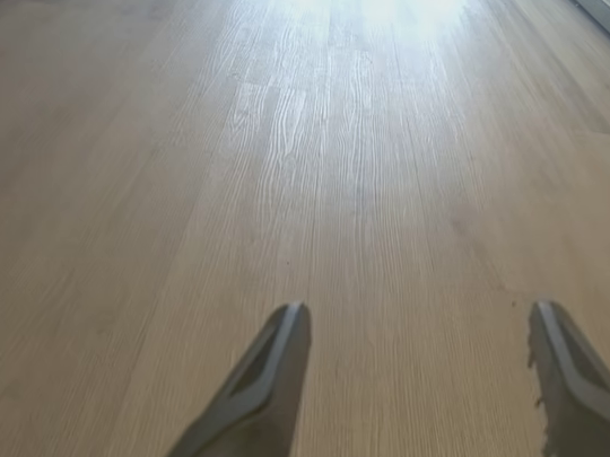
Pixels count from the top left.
As far as I can tell, point (x=354, y=117) is 47.2 inches from the camera.
Looking through the camera, point (x=19, y=177) is about 37.8 inches away.
Of point (x=571, y=20) and point (x=176, y=77), the lower depth value goes to point (x=176, y=77).
The estimated depth of point (x=80, y=415) from the camera is 25.0 inches.
The photo places point (x=343, y=144) at a depth of 43.6 inches.
Along the camera's viewing axis, point (x=447, y=160) is 42.7 inches out.
